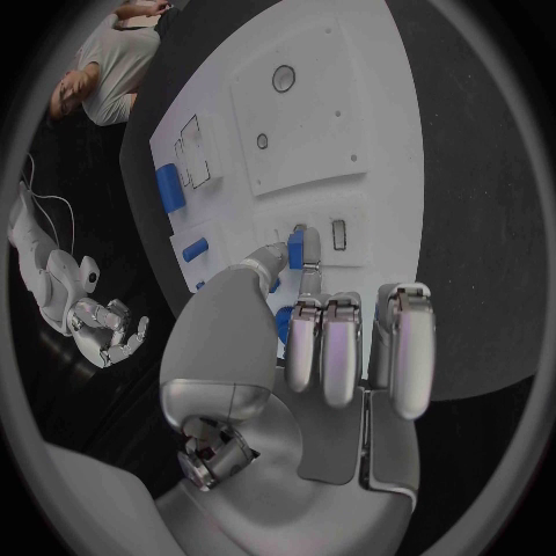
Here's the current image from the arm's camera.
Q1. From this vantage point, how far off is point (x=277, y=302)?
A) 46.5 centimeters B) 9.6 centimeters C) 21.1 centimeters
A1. C) 21.1 centimeters

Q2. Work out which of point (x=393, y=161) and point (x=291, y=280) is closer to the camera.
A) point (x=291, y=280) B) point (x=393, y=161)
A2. B) point (x=393, y=161)

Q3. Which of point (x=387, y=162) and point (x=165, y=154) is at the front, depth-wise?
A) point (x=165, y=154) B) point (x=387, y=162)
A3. B) point (x=387, y=162)

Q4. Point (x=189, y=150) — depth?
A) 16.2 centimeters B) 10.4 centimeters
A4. A) 16.2 centimeters

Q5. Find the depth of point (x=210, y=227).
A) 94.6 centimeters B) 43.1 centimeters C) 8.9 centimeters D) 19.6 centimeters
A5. D) 19.6 centimeters

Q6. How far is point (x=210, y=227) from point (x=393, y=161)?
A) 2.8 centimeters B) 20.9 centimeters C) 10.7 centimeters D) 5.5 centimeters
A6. B) 20.9 centimeters

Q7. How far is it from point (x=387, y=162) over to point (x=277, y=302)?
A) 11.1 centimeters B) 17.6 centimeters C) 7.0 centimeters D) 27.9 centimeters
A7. B) 17.6 centimeters

